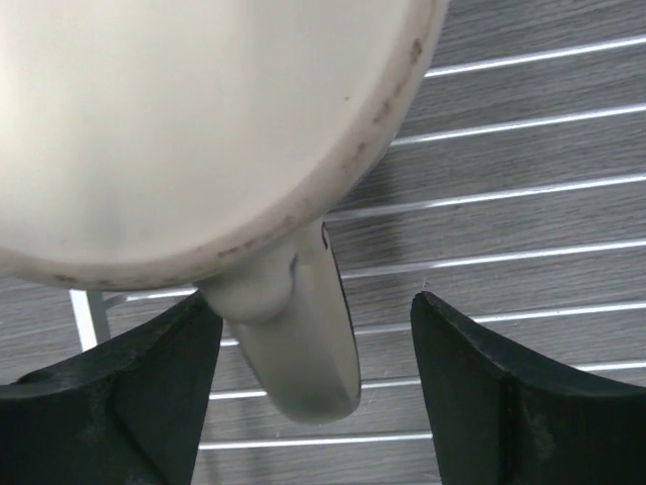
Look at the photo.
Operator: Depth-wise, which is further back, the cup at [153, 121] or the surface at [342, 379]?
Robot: the surface at [342, 379]
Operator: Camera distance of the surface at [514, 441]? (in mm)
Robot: about 70 millimetres
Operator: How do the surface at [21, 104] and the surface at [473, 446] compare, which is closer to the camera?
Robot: the surface at [21, 104]
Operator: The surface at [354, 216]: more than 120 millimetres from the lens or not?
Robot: yes
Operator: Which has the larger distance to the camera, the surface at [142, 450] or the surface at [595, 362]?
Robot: the surface at [595, 362]
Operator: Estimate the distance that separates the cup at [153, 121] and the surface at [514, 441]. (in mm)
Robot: about 76 millimetres
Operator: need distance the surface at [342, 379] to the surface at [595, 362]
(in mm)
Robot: about 161 millimetres
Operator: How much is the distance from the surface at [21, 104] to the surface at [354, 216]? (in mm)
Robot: about 157 millimetres
